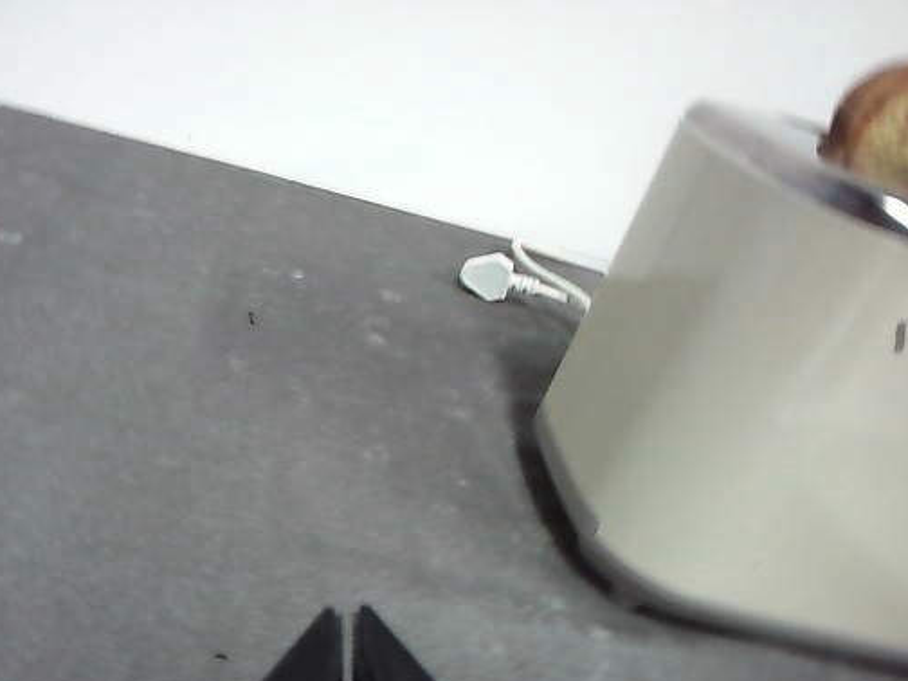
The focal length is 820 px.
Advance the TCP 93 millimetres along its approach direction: would it remain short of the toaster? Answer yes or no.
Yes
Please say if the toaster is on the left or right of the tool.
Looks like right.
Please tell me how far I should go up or down in the gripper frame to center on the bread.
Moving 68 millimetres up aligns it.
How far sideways must you move the gripper to be aligned with the bread?
About 208 millimetres to the right, I think.
how far in front of the tool tip is the bread, along the approach
Estimated 246 millimetres.
